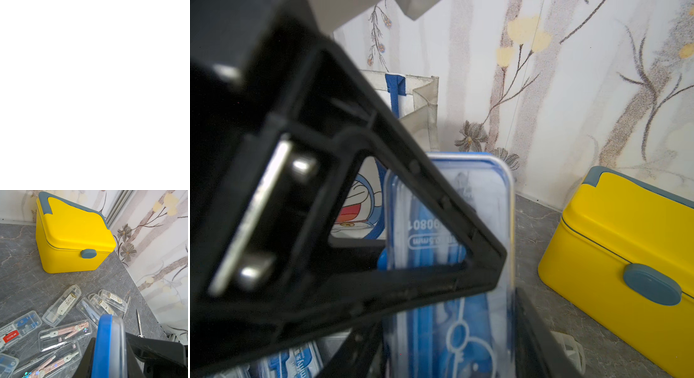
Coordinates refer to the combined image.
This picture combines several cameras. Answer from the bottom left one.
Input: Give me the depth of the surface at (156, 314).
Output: 577 mm
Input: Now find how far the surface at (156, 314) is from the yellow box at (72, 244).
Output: 585 mm
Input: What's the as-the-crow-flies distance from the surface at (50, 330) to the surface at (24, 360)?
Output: 69 mm
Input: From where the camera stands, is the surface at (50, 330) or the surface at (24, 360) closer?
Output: The surface at (24, 360)
